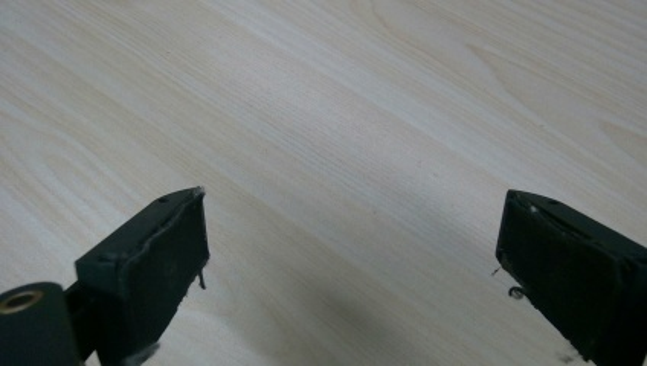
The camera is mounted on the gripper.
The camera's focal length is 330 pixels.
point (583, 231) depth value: 0.068 m
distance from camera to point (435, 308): 0.150 m
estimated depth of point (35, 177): 0.166 m
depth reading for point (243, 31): 0.199 m
